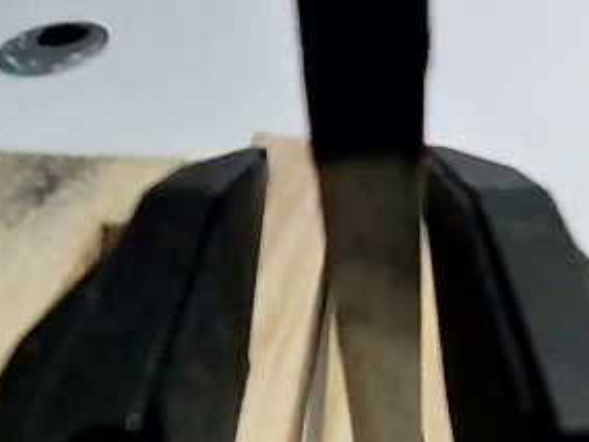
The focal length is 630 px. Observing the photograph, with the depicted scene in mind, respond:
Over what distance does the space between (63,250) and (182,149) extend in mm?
84

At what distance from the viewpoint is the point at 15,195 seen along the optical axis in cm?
21.0

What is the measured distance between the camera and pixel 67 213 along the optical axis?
201mm

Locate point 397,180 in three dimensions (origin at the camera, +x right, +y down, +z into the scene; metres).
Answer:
(0.012, -0.005, 0.071)

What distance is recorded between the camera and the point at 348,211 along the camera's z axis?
0.074 meters

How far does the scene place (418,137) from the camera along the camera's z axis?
6.8 centimetres

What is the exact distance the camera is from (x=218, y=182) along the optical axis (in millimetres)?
83

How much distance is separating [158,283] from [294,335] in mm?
102

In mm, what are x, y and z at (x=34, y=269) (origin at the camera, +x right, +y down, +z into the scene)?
(-74, 13, 186)

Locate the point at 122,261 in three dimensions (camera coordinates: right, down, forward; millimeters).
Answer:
(-19, 4, 71)

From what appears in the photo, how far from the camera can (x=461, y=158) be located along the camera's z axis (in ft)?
0.291

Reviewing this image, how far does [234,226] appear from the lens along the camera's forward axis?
0.084 metres

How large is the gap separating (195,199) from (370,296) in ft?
0.085

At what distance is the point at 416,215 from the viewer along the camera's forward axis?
0.246ft

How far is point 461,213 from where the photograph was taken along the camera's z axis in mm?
76

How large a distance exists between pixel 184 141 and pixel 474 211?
206mm

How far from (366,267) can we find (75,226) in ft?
0.460

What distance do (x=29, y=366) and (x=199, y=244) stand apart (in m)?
0.021
